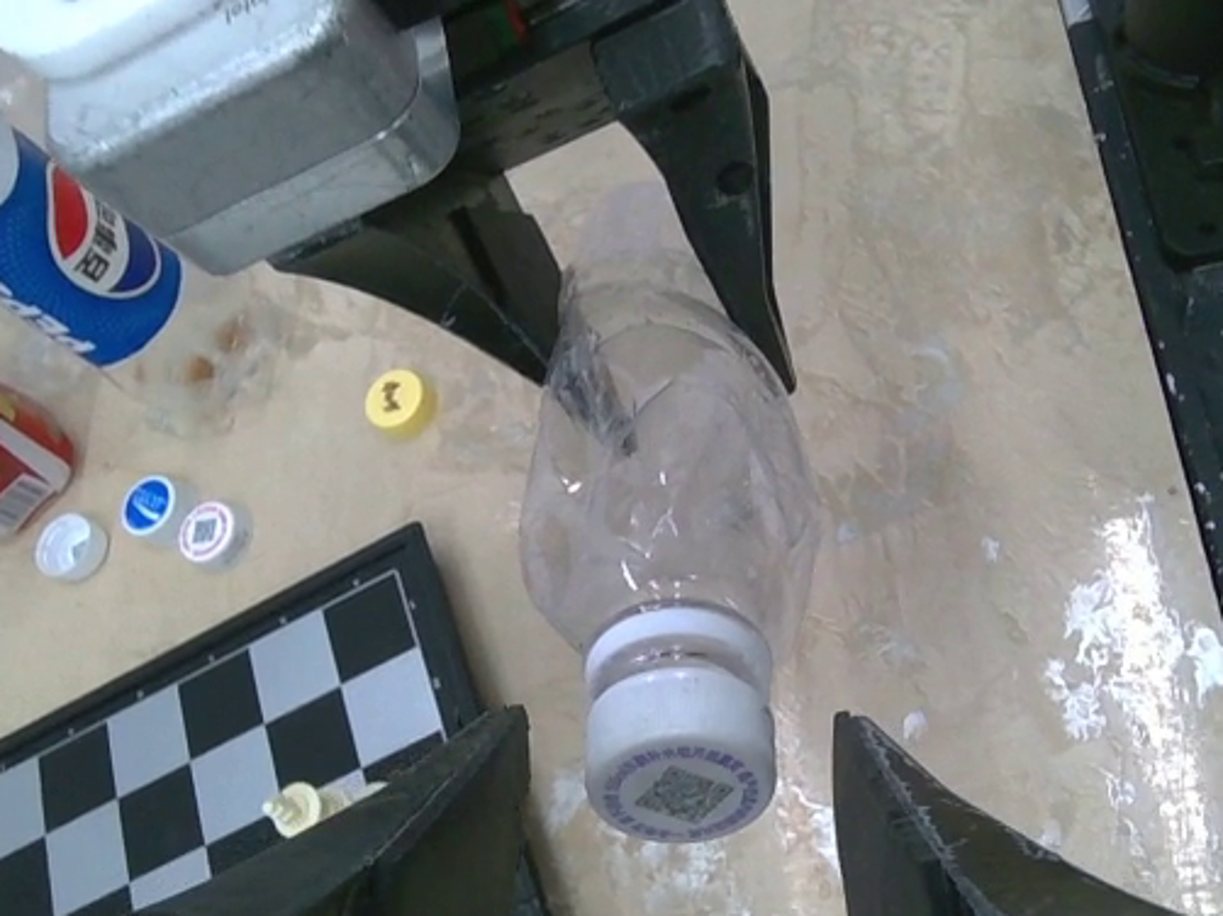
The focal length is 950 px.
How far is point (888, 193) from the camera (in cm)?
40.5
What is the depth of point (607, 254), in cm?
22.5
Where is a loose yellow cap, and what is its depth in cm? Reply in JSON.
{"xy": [400, 403], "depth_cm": 42.0}
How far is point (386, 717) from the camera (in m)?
0.36
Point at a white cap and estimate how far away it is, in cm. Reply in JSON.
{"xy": [680, 749], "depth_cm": 13.2}
